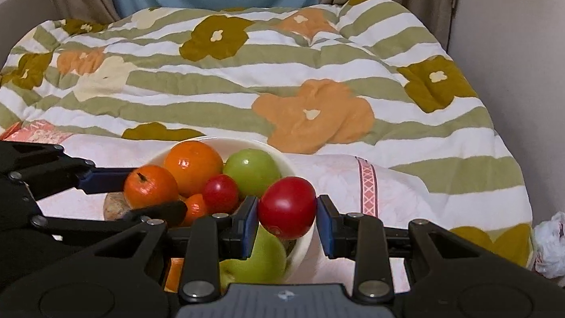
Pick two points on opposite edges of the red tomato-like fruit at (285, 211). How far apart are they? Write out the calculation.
Actual size: about 3.0 cm
Edge pixels: (270, 232), (309, 182)
Size in the image = sqrt((309 - 270)^2 + (232 - 182)^2) = 63 px
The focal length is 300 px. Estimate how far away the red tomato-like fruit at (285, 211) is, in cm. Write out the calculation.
Distance = focal length * actual size / size in the image = 300 * 3.0 / 63 = 14.3 cm
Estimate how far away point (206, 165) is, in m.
0.275
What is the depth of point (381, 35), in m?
0.922
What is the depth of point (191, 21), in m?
1.039
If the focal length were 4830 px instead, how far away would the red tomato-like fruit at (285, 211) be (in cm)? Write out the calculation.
Distance = focal length * actual size / size in the image = 4830 * 3.0 / 63 = 230.0 cm
